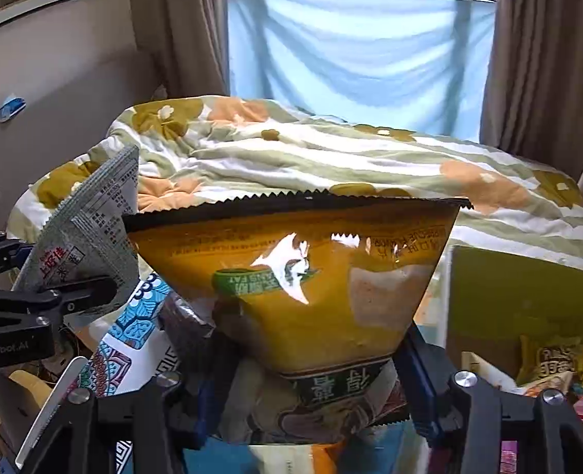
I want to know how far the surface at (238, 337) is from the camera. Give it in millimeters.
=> 84
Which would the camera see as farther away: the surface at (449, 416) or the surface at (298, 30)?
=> surface at (298, 30)
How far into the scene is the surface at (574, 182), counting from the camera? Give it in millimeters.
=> 826
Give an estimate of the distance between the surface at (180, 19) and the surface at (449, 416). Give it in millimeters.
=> 1568
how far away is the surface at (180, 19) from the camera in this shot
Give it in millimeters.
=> 1113
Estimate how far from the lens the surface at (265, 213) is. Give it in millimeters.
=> 89
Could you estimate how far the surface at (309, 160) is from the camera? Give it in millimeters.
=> 949
